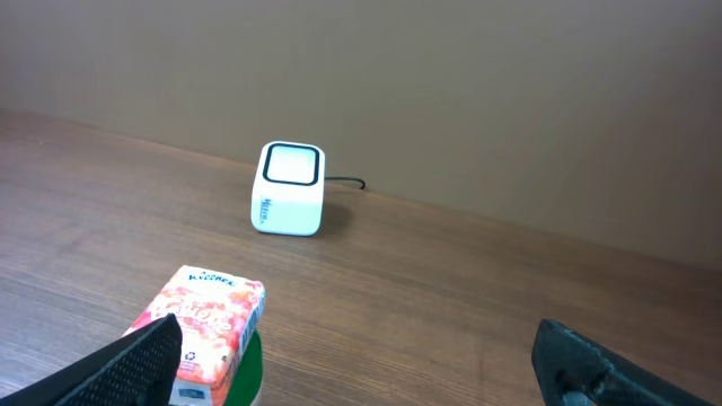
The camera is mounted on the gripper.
Question: Checking: how far is the point at (703, 123) from my camera right now?
A. 49.2 cm
B. 32.4 cm
C. 74.8 cm
Answer: A

Question: Next, the distance between the point at (428, 63) and the point at (694, 170).
A. 41.0 cm
B. 19.0 cm
Answer: A

Question: What is the direct line distance between the point at (411, 289) and the point at (251, 374)?
A. 24.1 cm
B. 14.7 cm
Answer: A

